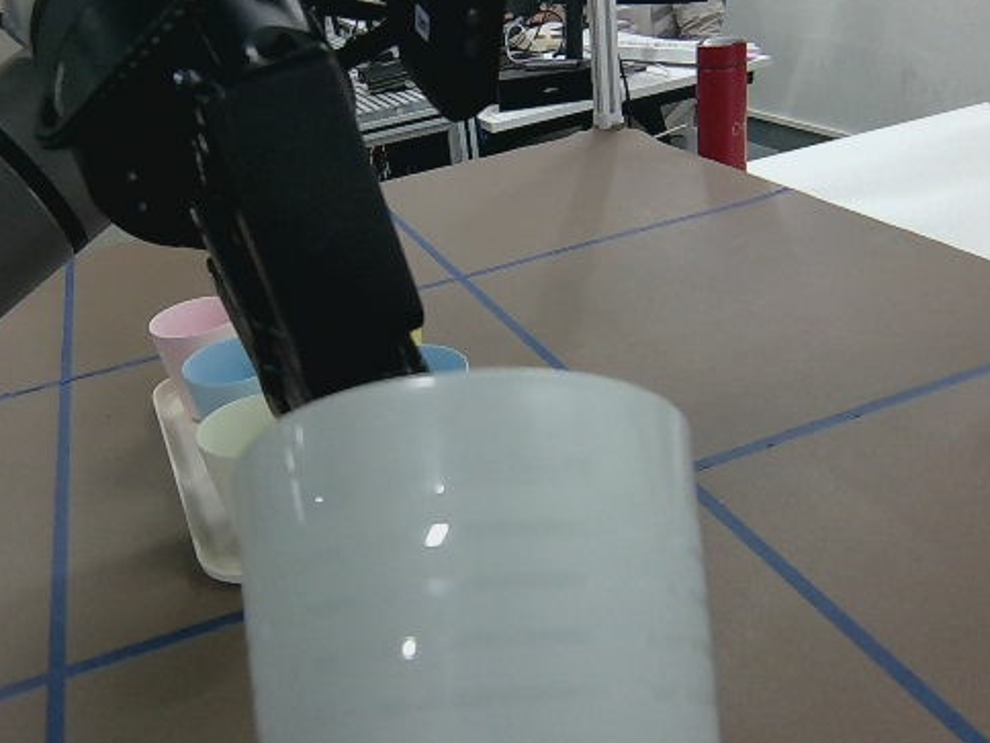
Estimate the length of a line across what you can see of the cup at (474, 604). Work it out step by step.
True size ≈ 7.6 cm
Endpoints: (245, 623), (704, 586)
Size in the image = sqrt((704 - 245)^2 + (623 - 586)^2) = 460 px
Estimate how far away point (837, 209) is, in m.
0.985
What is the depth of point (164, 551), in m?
0.626
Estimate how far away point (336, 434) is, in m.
0.146
